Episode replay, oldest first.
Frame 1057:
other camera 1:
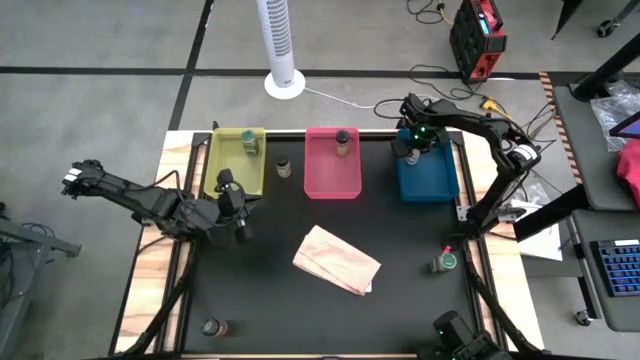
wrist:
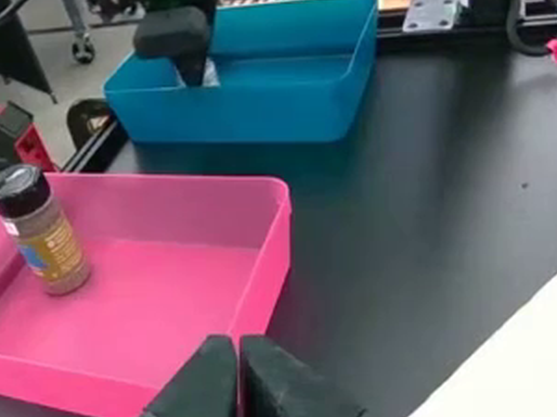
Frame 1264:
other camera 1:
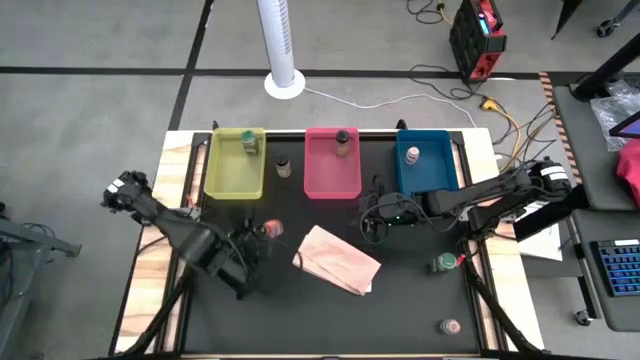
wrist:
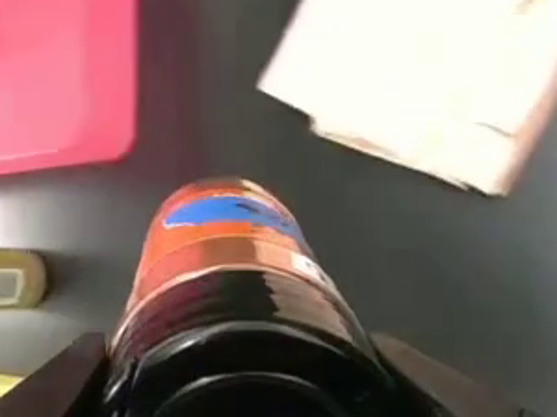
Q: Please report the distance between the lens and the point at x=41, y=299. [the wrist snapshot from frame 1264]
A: 41.4 cm.
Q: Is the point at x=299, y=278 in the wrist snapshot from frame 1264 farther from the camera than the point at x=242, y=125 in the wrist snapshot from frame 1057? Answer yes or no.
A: No.
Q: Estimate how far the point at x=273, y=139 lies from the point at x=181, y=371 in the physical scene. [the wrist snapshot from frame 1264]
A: 28.8 cm.
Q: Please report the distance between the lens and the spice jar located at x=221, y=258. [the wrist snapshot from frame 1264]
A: 9.7 cm.
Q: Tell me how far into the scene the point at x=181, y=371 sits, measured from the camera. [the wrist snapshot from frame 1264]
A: 7.5 cm.
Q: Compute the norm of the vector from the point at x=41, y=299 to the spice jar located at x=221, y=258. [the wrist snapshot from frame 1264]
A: 36.1 cm.
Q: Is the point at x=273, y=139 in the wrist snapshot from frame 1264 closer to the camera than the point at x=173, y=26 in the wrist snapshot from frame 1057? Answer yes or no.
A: Yes.
